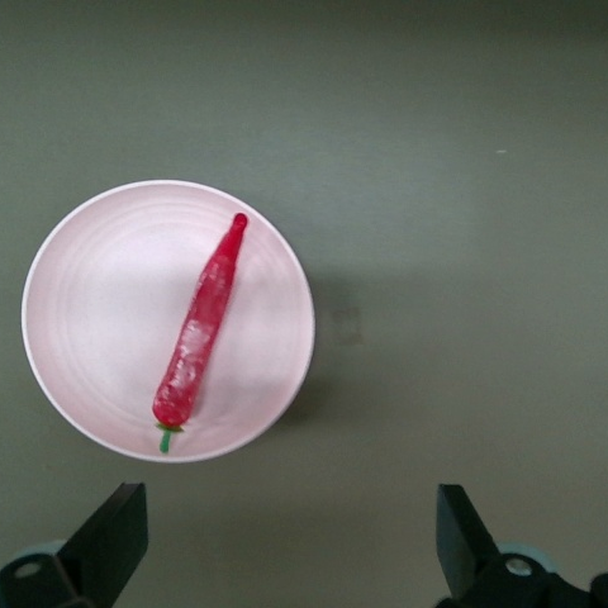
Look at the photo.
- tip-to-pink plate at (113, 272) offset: left 14.0 centimetres, up 7.2 centimetres and forward 19.1 centimetres
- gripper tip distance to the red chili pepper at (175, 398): 19.9 centimetres
